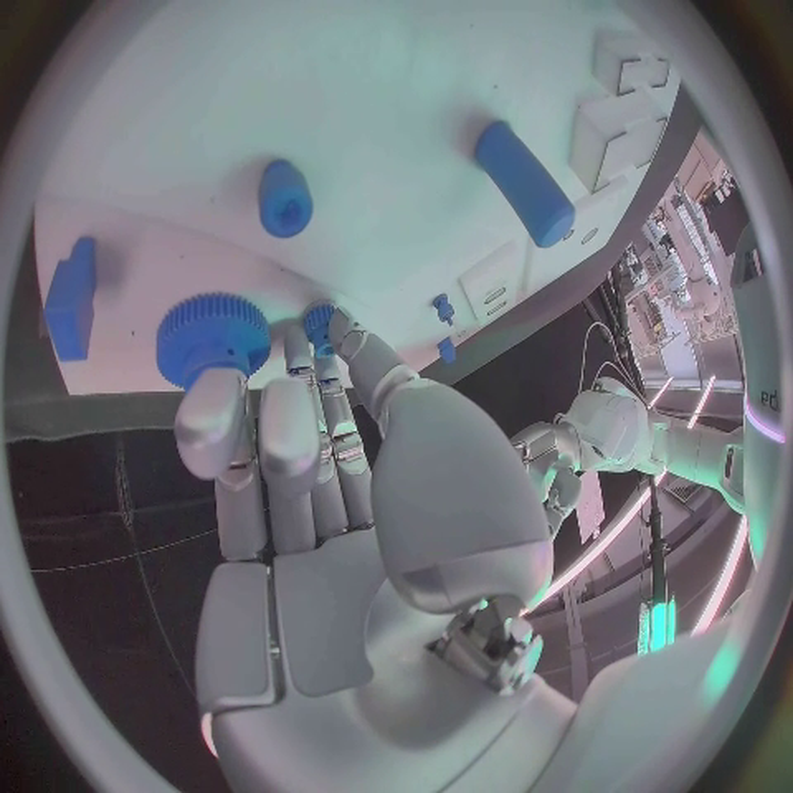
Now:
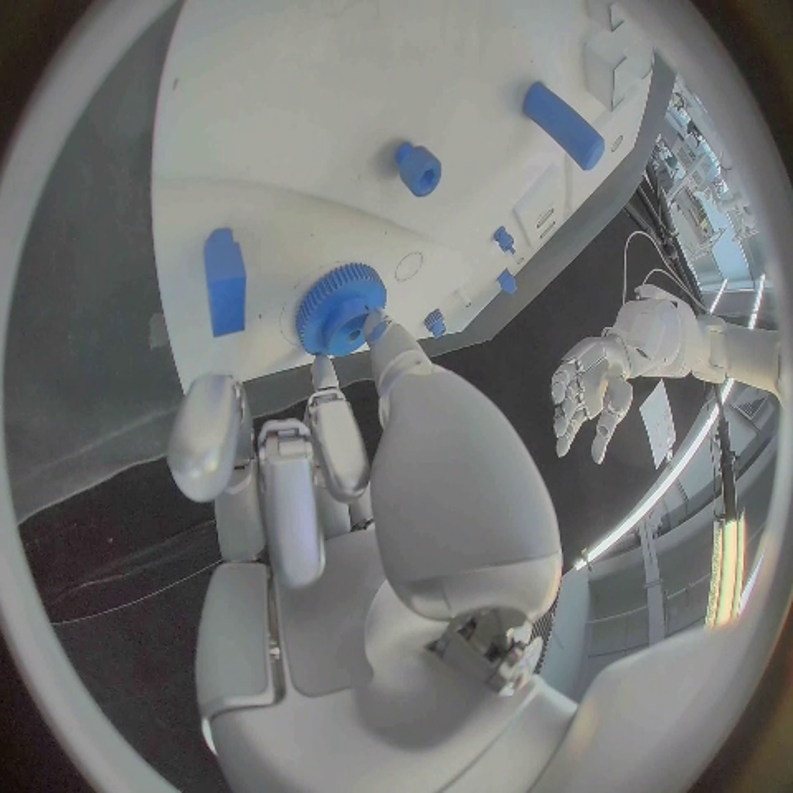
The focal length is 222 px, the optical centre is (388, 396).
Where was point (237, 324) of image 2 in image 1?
[77, 353]
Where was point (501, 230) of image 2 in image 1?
[442, 297]
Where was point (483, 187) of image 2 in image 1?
[415, 243]
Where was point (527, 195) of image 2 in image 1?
[476, 267]
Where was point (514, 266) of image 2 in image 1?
[455, 337]
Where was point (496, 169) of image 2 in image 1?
[435, 225]
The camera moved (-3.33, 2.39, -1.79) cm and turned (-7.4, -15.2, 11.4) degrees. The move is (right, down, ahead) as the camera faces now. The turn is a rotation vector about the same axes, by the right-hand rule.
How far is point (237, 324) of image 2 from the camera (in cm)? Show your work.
In image 1: (77, 353)
Lens distortion: too large to triangulate
Depth by eye ≈ 6.8 cm
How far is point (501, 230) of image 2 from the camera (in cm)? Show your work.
In image 1: (442, 297)
Lens distortion: too large to triangulate
Depth by eye ≈ 16.6 cm
